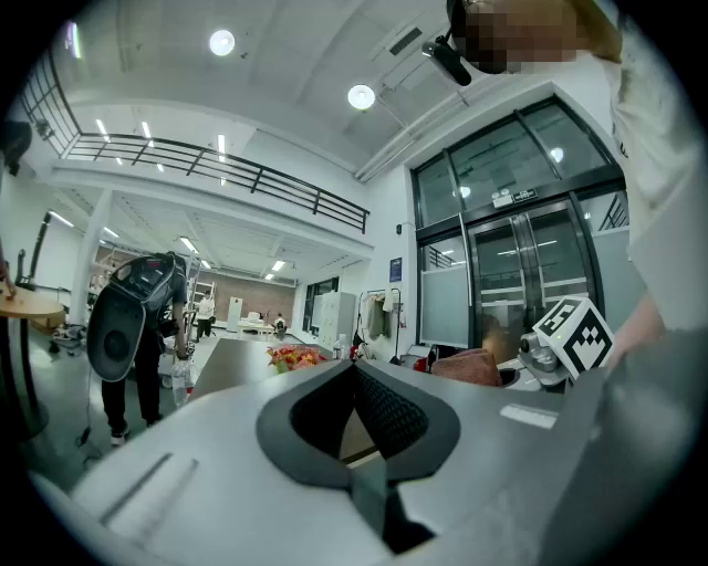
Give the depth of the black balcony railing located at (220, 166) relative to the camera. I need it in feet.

about 7.6ft

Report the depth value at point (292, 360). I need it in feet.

about 1.3ft

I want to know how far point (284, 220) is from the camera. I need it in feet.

about 9.2ft

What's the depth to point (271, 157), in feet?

about 9.8ft

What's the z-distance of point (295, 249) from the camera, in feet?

about 14.0ft

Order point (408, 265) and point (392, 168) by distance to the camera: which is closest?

point (408, 265)

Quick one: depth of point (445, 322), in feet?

about 8.2ft

